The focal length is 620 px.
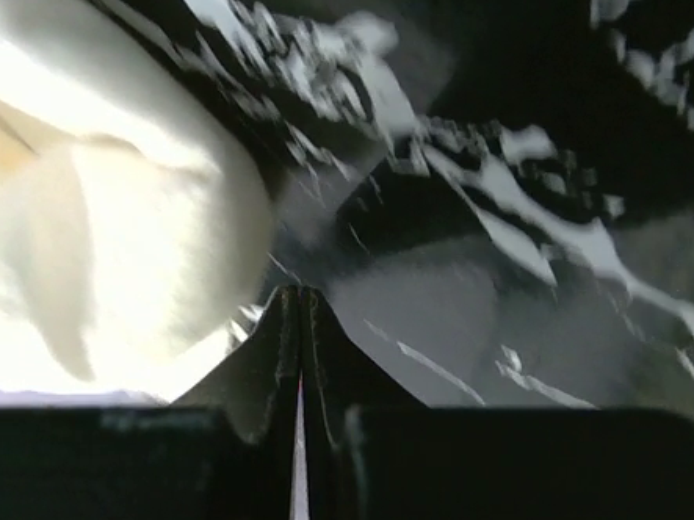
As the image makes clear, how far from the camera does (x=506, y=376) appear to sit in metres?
0.142

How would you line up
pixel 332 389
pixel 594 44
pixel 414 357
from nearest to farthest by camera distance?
pixel 594 44 < pixel 332 389 < pixel 414 357

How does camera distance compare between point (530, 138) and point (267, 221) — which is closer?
point (530, 138)

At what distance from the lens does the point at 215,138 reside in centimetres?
10.5

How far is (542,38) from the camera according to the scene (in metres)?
0.070

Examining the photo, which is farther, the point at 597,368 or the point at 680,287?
the point at 597,368

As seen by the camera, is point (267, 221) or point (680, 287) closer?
point (680, 287)

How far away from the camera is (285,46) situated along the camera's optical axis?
0.096 metres

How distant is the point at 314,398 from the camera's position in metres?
0.087

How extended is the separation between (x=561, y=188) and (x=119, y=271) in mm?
84

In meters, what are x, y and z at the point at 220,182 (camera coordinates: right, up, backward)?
(-0.022, 0.014, -0.105)

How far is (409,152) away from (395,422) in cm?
7.0

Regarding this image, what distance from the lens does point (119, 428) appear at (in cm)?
3.4

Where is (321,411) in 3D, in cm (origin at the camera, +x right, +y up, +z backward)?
(-0.3, -1.9, -8.0)

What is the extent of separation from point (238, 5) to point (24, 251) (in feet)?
0.246

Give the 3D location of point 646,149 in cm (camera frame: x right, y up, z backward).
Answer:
(3.5, 1.3, -7.4)

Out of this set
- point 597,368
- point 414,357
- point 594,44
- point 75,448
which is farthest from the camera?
point 414,357

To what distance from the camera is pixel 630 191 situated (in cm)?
8.0

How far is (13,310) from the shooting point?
128mm

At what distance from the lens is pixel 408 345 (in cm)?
16.1

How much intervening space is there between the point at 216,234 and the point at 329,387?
0.037 metres

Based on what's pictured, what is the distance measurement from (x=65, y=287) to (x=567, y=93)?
0.105 m
